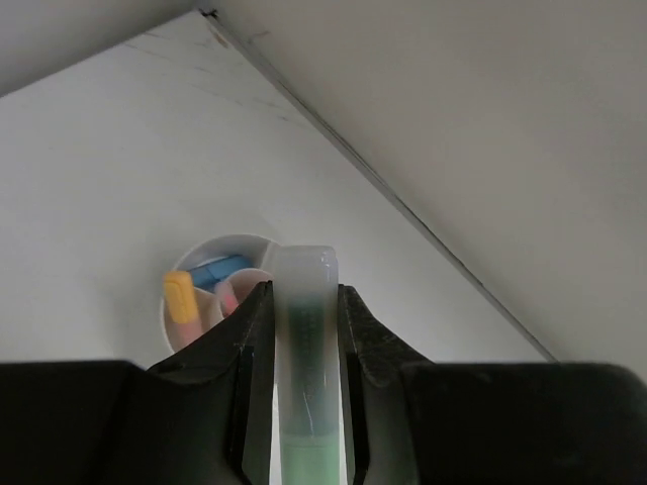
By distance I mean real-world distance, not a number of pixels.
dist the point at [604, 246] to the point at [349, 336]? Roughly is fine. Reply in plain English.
Approximately 509 mm.

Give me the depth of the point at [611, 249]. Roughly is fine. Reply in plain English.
It's 474 mm away.

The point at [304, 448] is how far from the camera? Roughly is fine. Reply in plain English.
Somewhere near 155 mm.

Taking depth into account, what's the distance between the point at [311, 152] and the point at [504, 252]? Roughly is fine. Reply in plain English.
Around 317 mm, point to point.

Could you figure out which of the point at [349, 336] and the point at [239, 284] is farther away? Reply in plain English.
The point at [239, 284] is farther.

